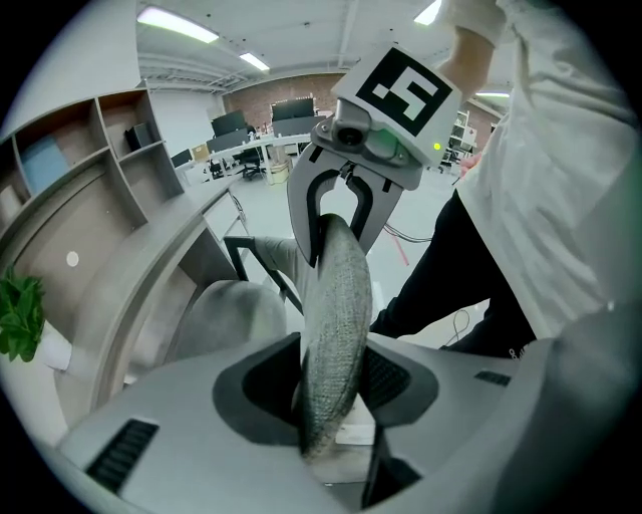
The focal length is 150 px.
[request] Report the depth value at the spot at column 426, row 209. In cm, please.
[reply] ~167 centimeters
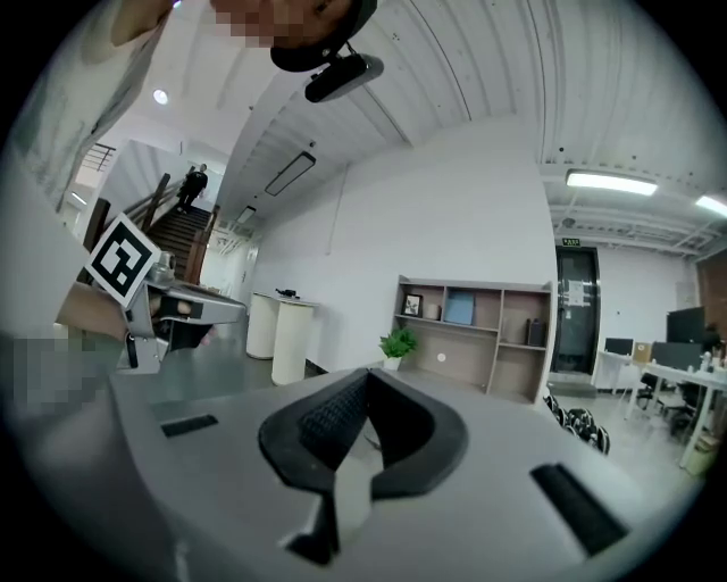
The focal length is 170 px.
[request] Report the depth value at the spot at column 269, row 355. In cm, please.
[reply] ~171 centimeters
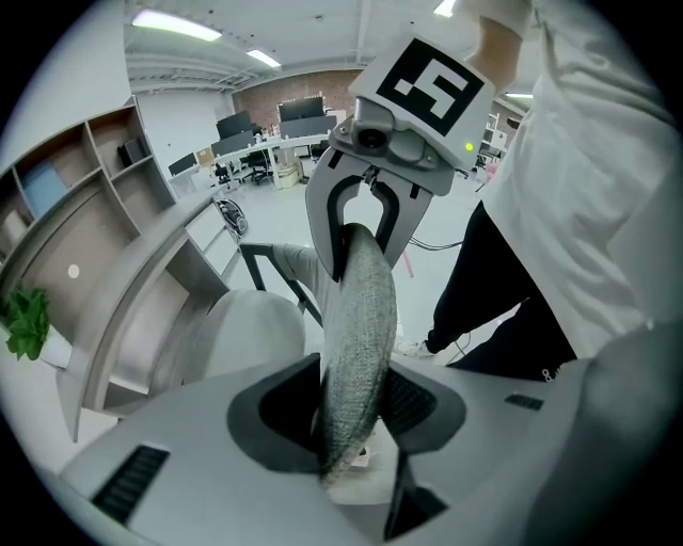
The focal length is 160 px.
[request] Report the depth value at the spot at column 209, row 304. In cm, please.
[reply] ~71 centimeters
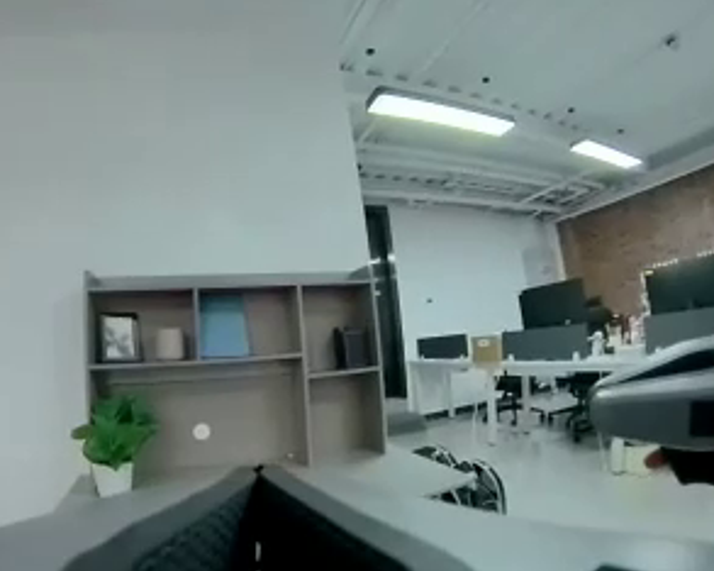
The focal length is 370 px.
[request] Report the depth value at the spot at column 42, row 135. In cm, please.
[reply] ~88 centimeters
